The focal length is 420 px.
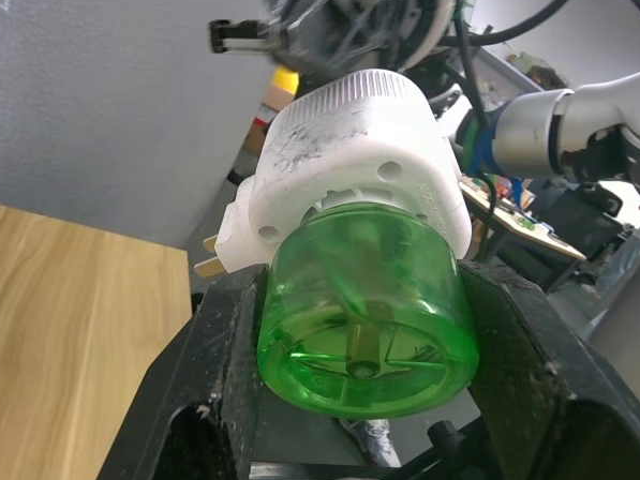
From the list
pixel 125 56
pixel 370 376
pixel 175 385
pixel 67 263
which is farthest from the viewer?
pixel 125 56

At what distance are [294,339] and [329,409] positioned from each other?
2.3 cm

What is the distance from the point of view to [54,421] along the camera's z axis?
11.62 inches

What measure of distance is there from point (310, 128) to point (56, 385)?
1.047ft

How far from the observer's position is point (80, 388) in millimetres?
324

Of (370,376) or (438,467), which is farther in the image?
(438,467)

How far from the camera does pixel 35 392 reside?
0.306 m

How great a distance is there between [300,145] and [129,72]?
631 mm

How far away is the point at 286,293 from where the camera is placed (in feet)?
0.269

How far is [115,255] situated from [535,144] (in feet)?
1.415

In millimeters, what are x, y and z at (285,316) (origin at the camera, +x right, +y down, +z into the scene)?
(-6, 14, 77)

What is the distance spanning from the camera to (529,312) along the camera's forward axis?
2.69 inches

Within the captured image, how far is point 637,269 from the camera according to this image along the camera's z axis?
0.264 meters

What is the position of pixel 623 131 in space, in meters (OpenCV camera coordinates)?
(0.195, -0.070, 0.266)

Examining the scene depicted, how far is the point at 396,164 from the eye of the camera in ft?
0.320

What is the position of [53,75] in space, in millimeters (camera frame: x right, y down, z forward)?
(-383, -236, 603)

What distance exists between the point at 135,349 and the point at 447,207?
1.166ft

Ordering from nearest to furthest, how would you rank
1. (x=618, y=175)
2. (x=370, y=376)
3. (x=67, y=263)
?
(x=370, y=376) → (x=618, y=175) → (x=67, y=263)

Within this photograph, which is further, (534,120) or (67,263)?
(67,263)

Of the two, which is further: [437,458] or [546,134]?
[437,458]

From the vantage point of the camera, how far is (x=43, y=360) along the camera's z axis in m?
0.329

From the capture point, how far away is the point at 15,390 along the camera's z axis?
0.991ft

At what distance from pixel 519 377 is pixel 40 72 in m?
0.725
